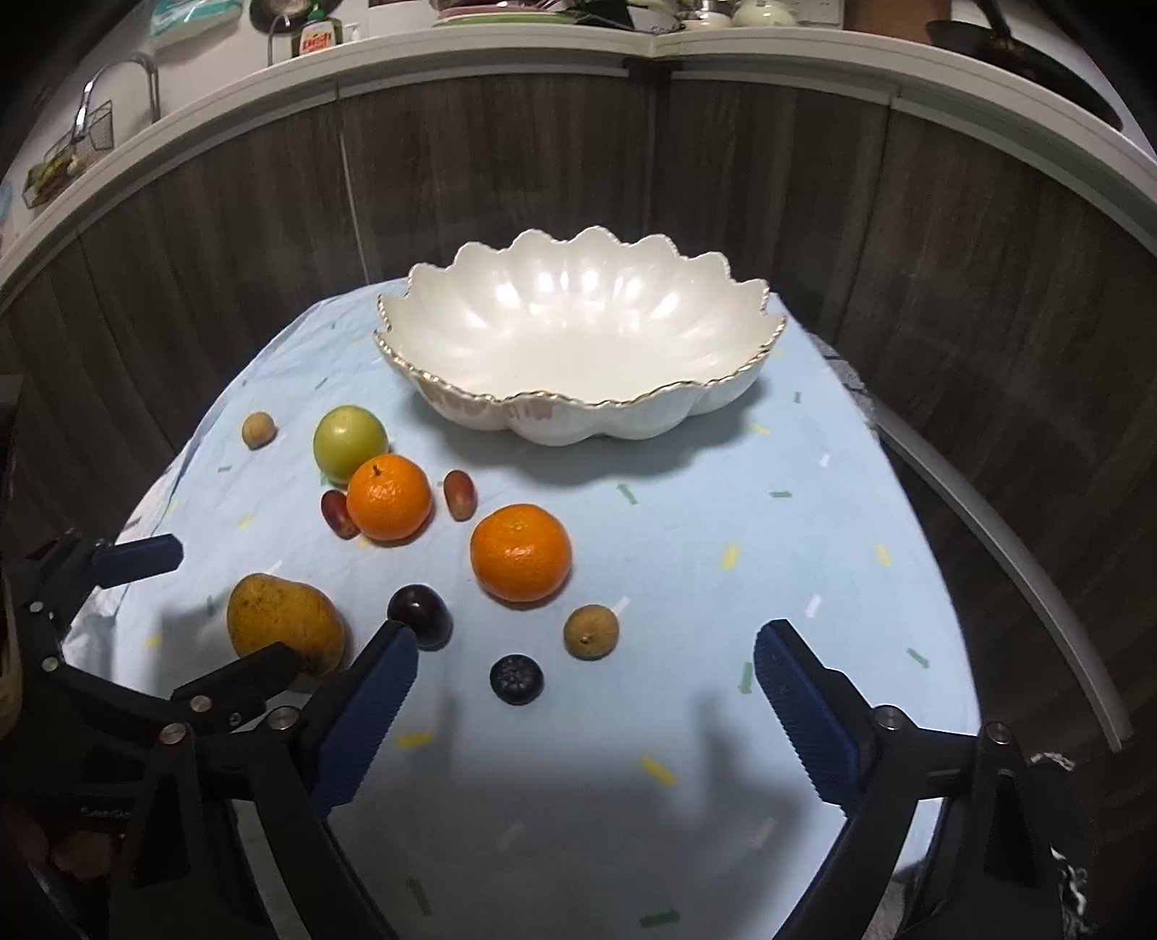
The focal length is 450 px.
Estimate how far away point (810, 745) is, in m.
0.07
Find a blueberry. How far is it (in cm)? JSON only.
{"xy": [515, 678], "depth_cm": 16.4}
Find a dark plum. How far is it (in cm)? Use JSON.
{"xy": [420, 612], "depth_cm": 17.2}
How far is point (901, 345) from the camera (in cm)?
33.9
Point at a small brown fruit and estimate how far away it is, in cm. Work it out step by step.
Pixel: (591, 631)
Opposite edges: (563, 632), (620, 632)
Apparent size = 620 − 563 = 57 px
True size ≈ 2.3 cm
Depth = focal length × true size / apparent size = 450 × 2.3 / 57 = 18.2 cm
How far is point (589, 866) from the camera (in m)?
0.12
